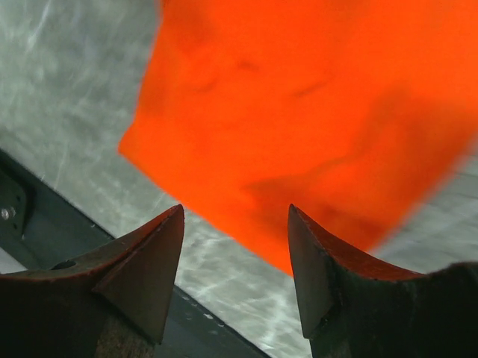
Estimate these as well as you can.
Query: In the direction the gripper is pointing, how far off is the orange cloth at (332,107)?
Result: The orange cloth is 2.2 in ahead.
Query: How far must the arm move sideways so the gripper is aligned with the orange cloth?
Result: Around 2.2 in right.
